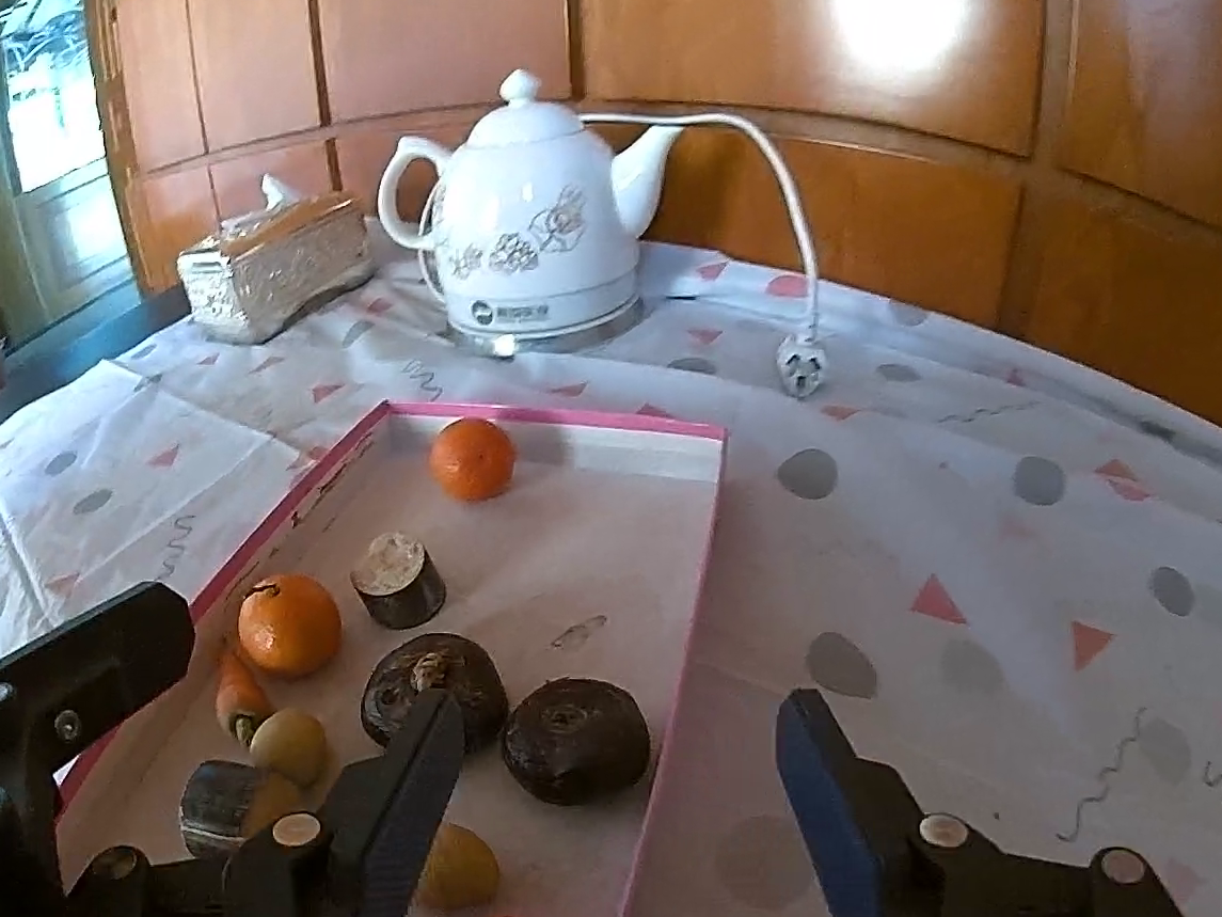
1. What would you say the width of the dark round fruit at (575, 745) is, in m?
Around 0.041 m, I'd say.
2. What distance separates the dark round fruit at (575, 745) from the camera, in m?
That's 0.167 m.
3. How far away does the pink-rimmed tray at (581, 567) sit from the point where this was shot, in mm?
270 mm.
